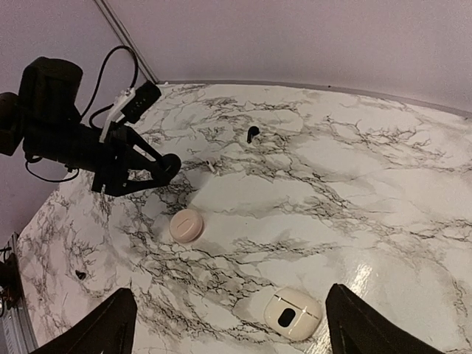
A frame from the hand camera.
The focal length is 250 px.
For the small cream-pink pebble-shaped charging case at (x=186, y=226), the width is 0.047 m.
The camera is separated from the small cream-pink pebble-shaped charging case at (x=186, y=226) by 0.331 m.
